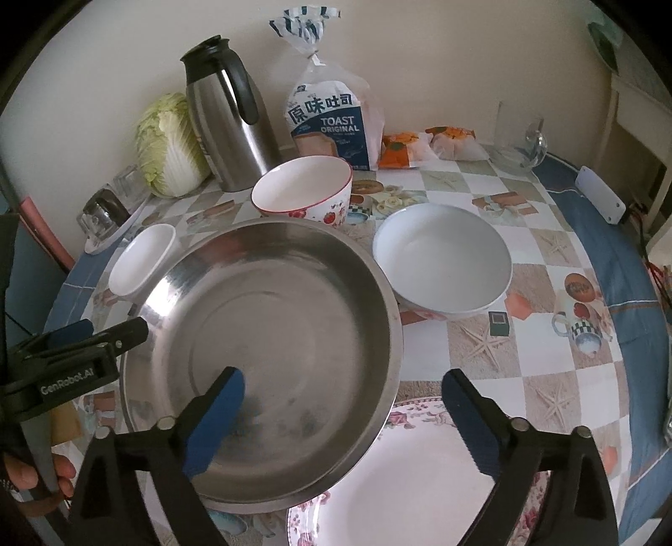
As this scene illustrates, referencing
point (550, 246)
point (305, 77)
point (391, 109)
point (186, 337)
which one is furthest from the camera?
point (391, 109)

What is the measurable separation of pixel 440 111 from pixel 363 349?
0.464 m

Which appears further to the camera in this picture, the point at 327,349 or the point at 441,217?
the point at 441,217

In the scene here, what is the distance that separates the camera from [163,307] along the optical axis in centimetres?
20.2

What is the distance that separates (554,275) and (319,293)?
256mm

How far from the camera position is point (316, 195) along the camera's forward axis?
0.307 meters

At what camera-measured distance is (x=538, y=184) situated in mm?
305

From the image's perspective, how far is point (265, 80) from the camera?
34.8 centimetres

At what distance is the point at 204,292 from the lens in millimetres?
229

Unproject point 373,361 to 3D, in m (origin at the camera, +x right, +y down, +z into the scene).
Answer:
(0.021, 0.041, 0.159)

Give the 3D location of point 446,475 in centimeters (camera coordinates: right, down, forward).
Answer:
(7.5, 12.6, 13.8)

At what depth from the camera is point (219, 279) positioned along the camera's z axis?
0.765 feet

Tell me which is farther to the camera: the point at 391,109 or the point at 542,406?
the point at 391,109

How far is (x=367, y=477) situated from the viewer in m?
0.148

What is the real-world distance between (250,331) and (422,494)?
7.24 inches

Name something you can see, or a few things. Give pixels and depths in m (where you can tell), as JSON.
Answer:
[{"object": "large steel basin", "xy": [273, 307], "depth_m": 0.209}, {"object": "white round bowl", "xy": [441, 261], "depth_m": 0.216}, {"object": "flowered plate", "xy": [420, 475], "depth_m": 0.143}, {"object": "white square bowl", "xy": [143, 261], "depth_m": 0.285}, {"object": "red-rimmed bowl", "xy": [303, 193], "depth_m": 0.308}, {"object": "glass jug", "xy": [517, 147]}]

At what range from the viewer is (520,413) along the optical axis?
154 mm

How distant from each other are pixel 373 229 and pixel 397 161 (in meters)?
0.140
